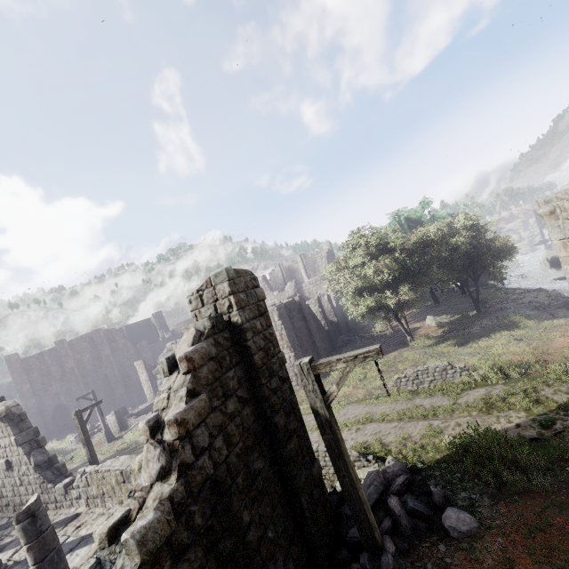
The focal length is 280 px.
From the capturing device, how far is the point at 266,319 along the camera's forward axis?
7.36 m

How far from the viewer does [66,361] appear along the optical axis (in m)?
38.5

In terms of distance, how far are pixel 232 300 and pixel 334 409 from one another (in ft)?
32.6

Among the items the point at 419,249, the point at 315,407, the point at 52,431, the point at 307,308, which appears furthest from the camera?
the point at 52,431

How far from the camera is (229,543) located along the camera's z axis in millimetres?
4508

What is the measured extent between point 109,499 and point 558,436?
44.6 ft

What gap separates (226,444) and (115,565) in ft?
6.77

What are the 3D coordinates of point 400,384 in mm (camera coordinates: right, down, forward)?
(5480, 4724, 13438)

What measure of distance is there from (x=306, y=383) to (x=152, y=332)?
56.3 meters

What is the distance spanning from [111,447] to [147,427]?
2436cm

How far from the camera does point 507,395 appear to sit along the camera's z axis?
984 centimetres

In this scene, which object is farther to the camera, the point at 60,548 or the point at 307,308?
the point at 307,308

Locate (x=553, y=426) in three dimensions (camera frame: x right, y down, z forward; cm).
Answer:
(740, 390, 783)

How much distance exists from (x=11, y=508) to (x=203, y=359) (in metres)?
14.6

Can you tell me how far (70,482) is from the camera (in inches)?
424

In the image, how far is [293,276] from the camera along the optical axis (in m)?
50.3

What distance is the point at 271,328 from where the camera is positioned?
24.5 ft

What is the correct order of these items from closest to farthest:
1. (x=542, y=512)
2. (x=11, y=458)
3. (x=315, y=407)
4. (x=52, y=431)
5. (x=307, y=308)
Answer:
(x=315, y=407) → (x=542, y=512) → (x=11, y=458) → (x=307, y=308) → (x=52, y=431)

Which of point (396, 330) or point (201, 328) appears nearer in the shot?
point (201, 328)

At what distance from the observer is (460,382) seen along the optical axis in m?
12.1

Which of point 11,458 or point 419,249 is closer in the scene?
point 11,458

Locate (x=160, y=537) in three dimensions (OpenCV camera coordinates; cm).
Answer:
(-155, 317, 357)

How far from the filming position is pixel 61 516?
10.3 metres
